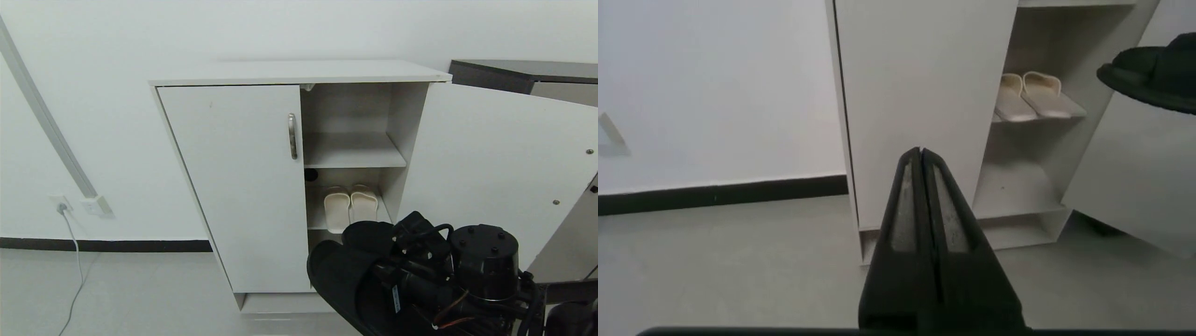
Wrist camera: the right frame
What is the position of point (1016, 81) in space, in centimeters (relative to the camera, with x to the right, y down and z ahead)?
(25.5, -19.3, 64.9)

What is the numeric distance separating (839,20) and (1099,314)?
784mm

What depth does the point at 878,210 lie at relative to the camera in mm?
601

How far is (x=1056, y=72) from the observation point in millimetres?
719

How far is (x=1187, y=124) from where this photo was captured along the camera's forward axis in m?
0.503

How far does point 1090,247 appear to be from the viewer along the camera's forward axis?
0.790 metres

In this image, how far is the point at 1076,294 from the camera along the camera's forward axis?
2.286 feet

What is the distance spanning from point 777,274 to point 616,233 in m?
0.466

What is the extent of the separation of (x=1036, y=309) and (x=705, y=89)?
0.890 metres

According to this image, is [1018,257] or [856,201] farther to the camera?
[1018,257]

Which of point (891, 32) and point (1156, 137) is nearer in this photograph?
point (891, 32)

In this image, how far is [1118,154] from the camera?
588 millimetres

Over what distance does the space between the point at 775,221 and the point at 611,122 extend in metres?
0.433

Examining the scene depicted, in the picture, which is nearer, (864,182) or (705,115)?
(864,182)

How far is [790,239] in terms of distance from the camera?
31.21 inches

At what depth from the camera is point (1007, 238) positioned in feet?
2.571

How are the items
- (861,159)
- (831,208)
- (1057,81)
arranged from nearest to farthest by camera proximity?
(861,159), (1057,81), (831,208)

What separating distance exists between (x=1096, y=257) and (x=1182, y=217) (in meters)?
0.244

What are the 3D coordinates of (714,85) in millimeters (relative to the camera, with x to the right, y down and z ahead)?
(-411, -194, 676)

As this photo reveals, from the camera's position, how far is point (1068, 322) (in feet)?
2.131

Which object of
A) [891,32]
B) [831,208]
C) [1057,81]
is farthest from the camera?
[831,208]

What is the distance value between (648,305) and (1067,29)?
1111 mm

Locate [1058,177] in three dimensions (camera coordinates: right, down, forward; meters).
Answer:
(0.391, 0.015, 0.736)
